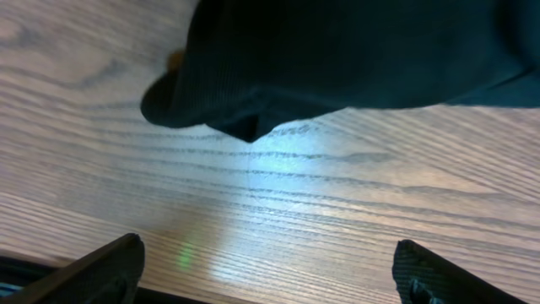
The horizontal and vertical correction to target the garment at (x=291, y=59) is 0.9 centimeters right and 5.7 centimeters up.
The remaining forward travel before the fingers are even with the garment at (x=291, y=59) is 4.7 centimeters.
